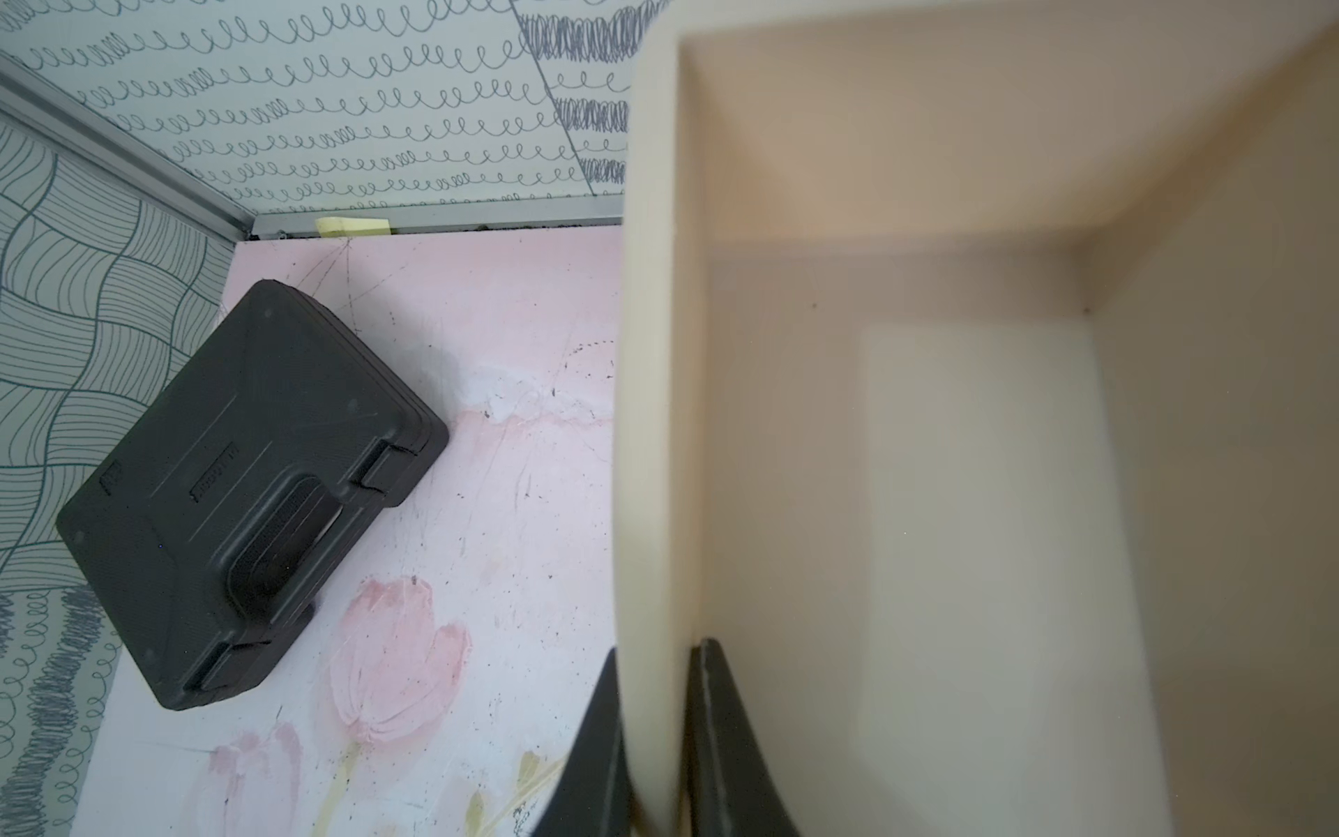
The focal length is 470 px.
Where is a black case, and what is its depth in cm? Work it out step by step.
Pixel: (286, 437)
Endpoints: (140, 418), (326, 577)
Apparent size = sqrt((326 - 140)^2 + (577 - 418)^2) = 245 px
True size: about 18.4 cm
Distance = focal length * true size / apparent size = 470 * 18.4 / 245 = 35.3 cm
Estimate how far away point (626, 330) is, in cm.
7.0
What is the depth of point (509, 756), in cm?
31.4
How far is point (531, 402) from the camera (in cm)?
36.8
